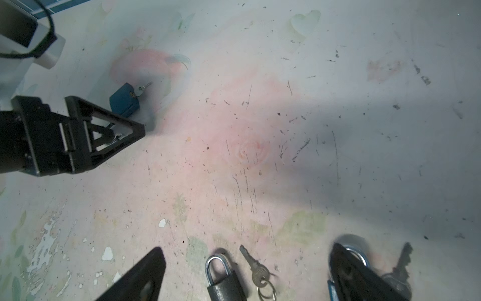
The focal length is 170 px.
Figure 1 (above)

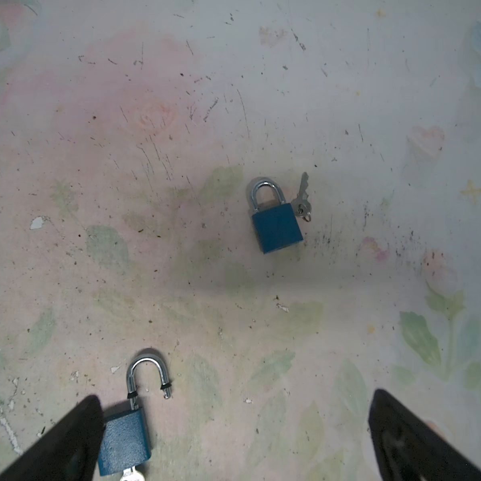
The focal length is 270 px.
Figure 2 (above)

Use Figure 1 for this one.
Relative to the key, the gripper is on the left.
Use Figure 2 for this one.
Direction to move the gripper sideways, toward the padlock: right.
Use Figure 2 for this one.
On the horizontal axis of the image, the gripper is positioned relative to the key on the left.
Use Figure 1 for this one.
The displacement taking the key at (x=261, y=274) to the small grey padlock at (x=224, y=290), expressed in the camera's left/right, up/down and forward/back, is 36 mm left, 14 mm down and 1 mm back.
